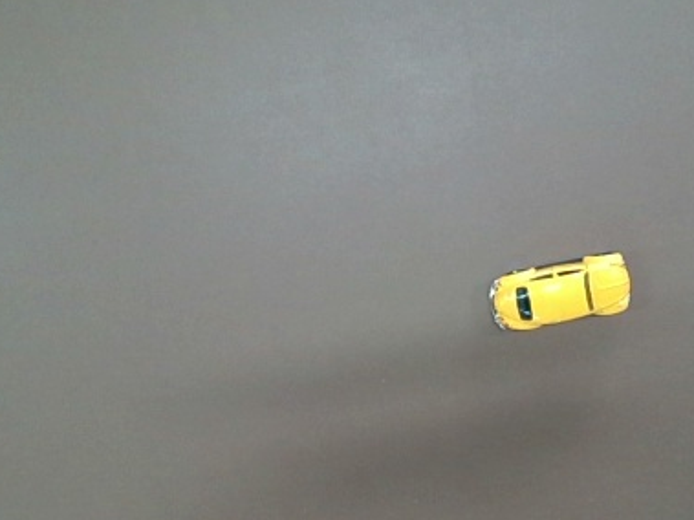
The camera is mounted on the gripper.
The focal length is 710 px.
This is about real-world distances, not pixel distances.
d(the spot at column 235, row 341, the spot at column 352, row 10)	273 millimetres
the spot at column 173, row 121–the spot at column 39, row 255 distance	154 millimetres
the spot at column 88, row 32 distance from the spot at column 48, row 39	32 millimetres
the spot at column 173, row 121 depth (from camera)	573 millimetres
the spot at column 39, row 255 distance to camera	596 millimetres
